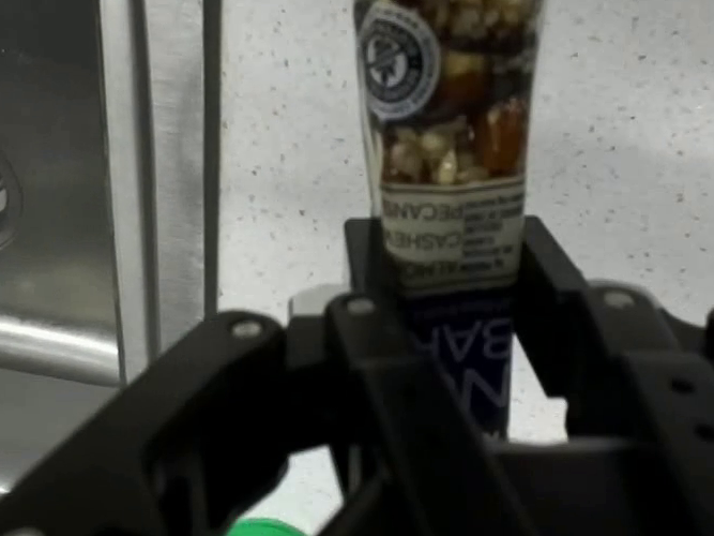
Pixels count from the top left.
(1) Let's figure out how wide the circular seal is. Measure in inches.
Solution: 0.5 in.
